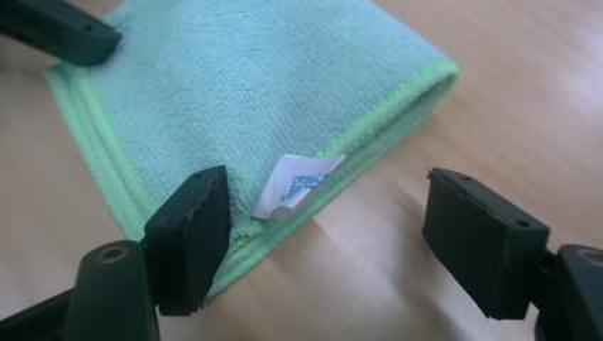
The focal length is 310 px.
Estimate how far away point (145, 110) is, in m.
0.124
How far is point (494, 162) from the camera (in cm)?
13.3
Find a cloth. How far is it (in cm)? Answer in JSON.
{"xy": [239, 81], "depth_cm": 10.9}
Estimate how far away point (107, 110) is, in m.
0.136
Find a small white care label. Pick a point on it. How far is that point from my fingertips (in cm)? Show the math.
Where the fingertips would meet: at (325, 188), depth ≈ 11.2 cm
Small white care label: at (300, 172), depth ≈ 9.0 cm
Forward = object depth - fingertip depth = 9.0 - 11.2 = -2.2 cm
Right of the fingertips ≈ -0.9 cm
Down from the fingertips ≈ -0.6 cm
Distance = √(forward² + right² + down²) = √((-2.2)² + (-0.9)² + (-0.6)²) = 2.5 cm
